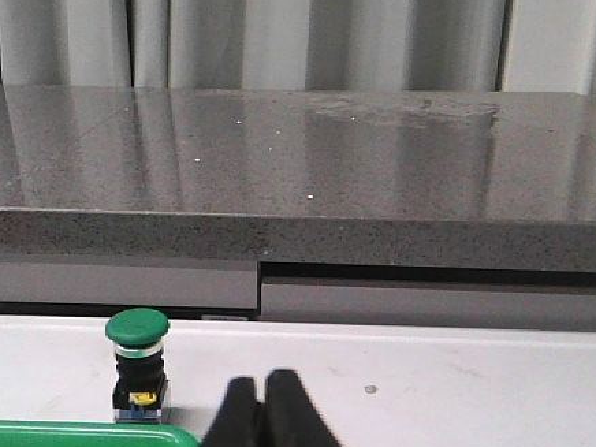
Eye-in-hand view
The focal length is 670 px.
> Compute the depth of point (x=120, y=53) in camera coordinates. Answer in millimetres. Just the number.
1103
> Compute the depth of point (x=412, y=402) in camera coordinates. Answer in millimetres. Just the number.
464
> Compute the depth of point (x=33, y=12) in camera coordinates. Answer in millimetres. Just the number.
1099
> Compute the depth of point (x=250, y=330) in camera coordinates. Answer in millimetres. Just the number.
549
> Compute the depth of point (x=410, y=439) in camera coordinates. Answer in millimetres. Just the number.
426
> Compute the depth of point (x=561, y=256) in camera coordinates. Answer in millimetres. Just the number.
528
